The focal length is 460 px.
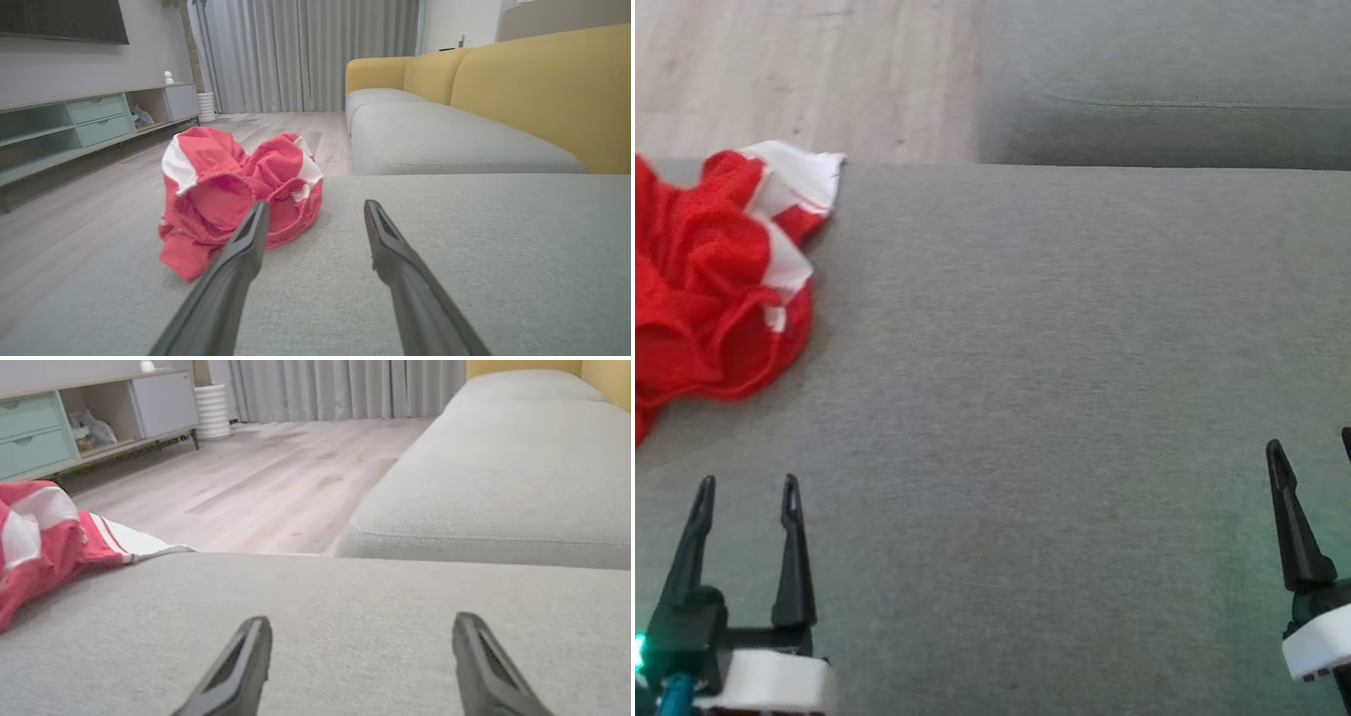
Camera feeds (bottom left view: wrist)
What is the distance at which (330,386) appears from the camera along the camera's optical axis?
12.315 feet

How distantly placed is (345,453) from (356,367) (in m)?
1.335

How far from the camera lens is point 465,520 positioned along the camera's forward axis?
0.583 meters

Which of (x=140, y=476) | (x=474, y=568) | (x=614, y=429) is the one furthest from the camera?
(x=140, y=476)

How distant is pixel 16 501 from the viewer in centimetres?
42.4

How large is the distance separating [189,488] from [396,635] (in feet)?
6.832

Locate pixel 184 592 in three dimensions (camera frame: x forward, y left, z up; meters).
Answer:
(0.400, 0.113, -0.048)

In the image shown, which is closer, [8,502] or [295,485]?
[8,502]

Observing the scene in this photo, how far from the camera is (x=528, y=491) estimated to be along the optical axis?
23.97 inches

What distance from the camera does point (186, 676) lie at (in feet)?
0.916

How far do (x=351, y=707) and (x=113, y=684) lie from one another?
15.2 centimetres

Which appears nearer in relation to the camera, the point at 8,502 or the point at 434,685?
the point at 434,685

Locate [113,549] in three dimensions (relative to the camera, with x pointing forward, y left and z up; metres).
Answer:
(0.503, 0.213, -0.013)

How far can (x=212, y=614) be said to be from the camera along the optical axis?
0.350 meters

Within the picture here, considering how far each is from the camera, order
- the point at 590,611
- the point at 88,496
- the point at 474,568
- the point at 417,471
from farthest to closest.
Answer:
the point at 88,496 > the point at 417,471 > the point at 474,568 > the point at 590,611

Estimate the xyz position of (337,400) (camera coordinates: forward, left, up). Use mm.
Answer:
(3766, -188, 1084)

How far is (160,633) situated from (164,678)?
5.9 cm

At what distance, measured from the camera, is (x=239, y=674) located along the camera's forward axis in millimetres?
88

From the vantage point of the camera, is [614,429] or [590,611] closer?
[590,611]

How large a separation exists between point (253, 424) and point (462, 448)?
3.411m

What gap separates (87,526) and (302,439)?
2.724 m

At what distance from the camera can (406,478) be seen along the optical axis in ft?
2.459

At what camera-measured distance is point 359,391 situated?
12.073 ft
